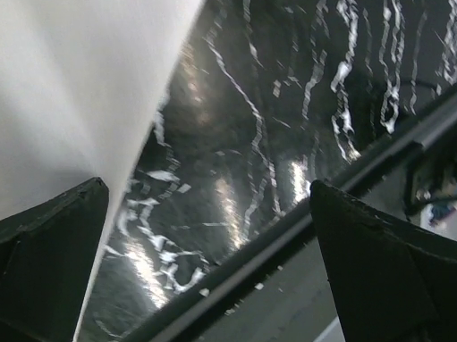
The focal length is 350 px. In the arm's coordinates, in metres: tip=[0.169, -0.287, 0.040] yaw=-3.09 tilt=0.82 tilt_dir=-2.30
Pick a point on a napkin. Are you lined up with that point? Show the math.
Napkin: pixel (44, 51)
Going straight down, the gripper lands at: (171, 165)
Error right in the picture: about -0.052 m
Error up in the picture: about 0.057 m
Picture right, in the arm's axes = (cos(yaw), sin(yaw)) = (cos(-3.09), sin(-3.09)) = (-0.999, -0.052)
Picture up, in the arm's axes = (-sin(yaw), cos(yaw)) = (0.052, -0.999)
Move = error right * picture right + error up * picture up = -0.052 * (-0.999, -0.052) + 0.057 * (0.052, -0.999) = (0.055, -0.054) m
Goal = tip + move = (0.169, -0.287) + (0.055, -0.054) = (0.224, -0.341) m
Distance to move = sqrt(0.055^2 + (-0.054)^2) = 0.077 m
Lined up (within 0.02 m)? 0.077 >= 0.02, so no
